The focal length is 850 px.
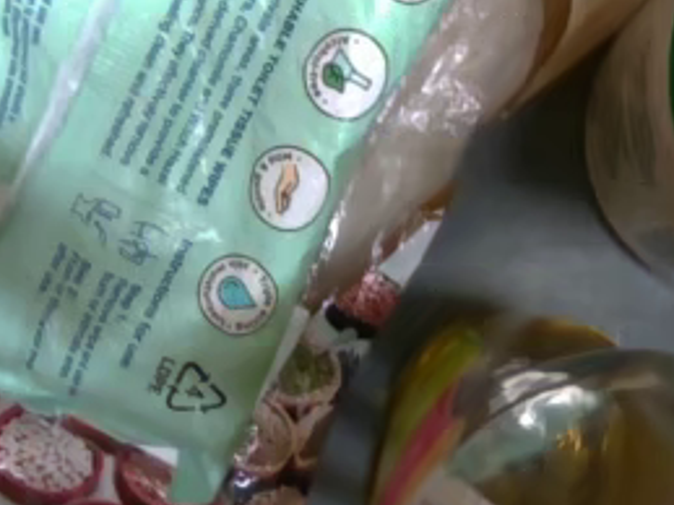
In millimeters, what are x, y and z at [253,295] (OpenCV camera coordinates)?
(-12, 7, 136)

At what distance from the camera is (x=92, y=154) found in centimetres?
13.3

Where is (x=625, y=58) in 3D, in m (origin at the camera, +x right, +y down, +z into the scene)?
(0.053, -0.035, 0.150)

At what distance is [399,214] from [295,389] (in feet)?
0.128

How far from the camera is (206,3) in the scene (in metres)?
0.127

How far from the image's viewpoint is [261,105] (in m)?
0.130

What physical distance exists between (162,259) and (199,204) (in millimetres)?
10

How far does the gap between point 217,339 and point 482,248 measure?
6.6cm

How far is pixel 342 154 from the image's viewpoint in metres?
0.131

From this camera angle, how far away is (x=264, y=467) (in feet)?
0.546

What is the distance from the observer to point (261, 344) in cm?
13.9

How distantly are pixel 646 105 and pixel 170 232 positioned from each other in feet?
0.255

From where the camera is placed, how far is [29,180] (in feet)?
0.444

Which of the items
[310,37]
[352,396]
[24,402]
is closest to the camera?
[310,37]

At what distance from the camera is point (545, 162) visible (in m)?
0.179

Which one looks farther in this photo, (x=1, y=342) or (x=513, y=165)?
(x=513, y=165)

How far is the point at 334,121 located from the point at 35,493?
96mm

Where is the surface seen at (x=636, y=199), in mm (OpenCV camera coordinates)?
(55, -10, 149)

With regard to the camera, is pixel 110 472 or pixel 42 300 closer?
pixel 42 300

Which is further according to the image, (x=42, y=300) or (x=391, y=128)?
(x=391, y=128)

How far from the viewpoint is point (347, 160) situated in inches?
5.18

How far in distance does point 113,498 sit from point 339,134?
0.292ft

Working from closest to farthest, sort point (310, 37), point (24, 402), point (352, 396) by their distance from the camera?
point (310, 37) < point (24, 402) < point (352, 396)
